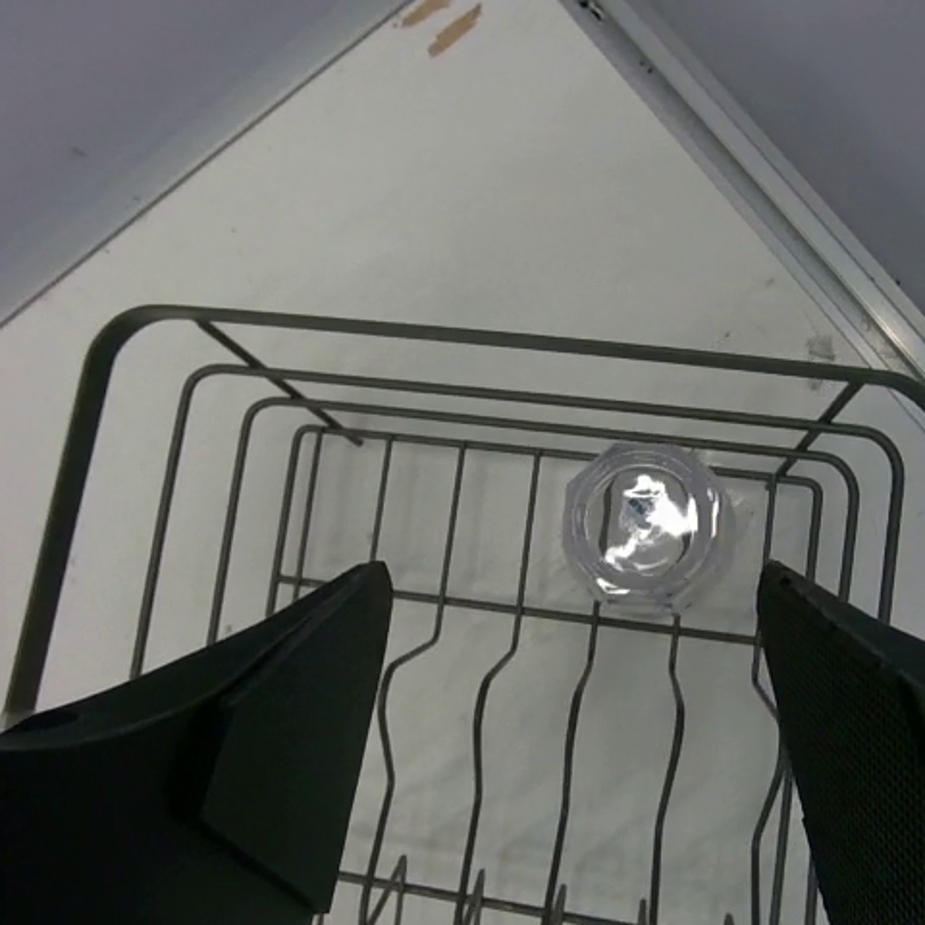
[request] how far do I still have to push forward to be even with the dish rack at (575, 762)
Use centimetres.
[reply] ~2.3cm
